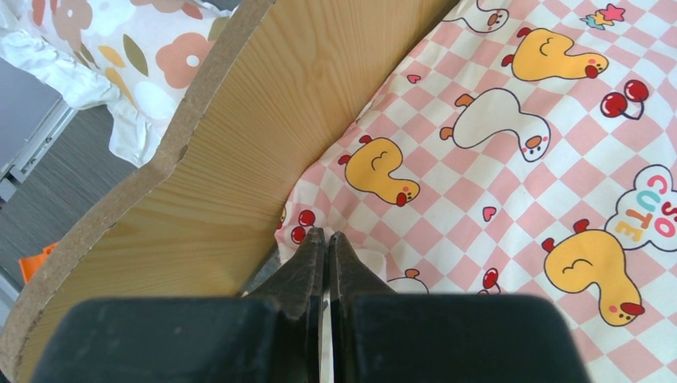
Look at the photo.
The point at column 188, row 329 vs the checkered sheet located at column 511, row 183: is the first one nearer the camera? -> Yep.
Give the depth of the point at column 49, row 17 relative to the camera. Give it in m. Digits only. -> 0.347
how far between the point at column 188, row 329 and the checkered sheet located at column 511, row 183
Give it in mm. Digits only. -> 193
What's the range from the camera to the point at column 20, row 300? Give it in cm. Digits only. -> 10.3
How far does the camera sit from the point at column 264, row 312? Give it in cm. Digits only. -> 3.6
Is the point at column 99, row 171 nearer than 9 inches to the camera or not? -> Nope.
